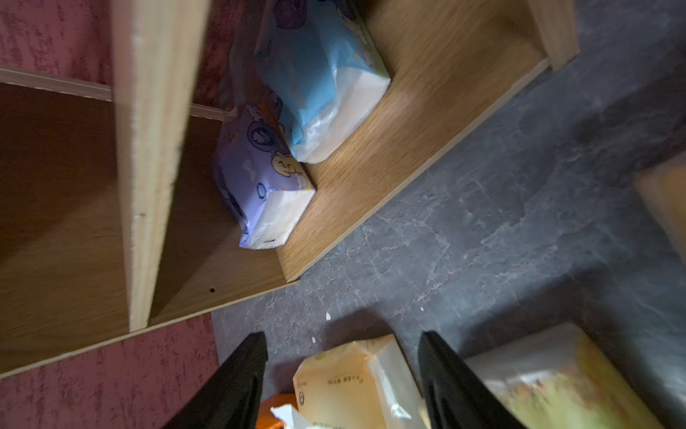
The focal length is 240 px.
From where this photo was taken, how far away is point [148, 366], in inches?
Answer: Around 23.2in
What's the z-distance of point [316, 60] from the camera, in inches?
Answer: Around 6.5in
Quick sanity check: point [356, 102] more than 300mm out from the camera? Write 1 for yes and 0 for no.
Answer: 0
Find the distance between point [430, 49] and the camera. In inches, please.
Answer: Around 6.2in
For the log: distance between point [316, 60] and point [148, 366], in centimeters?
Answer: Around 76.8cm
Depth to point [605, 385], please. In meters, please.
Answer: Around 0.099m
